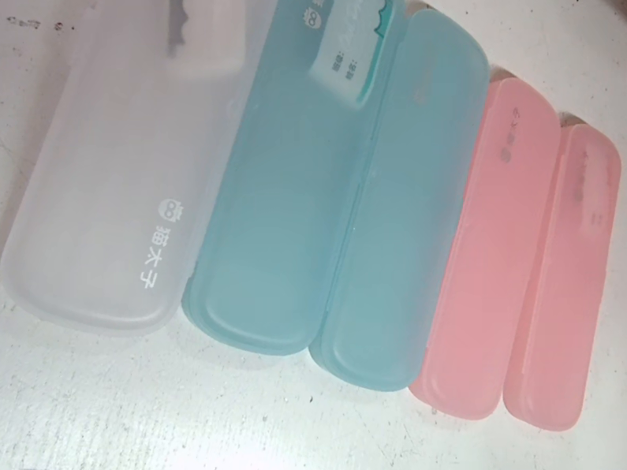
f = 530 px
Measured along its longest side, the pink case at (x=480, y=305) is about 8.7 inches.
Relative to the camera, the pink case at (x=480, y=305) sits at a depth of 14.2 inches.
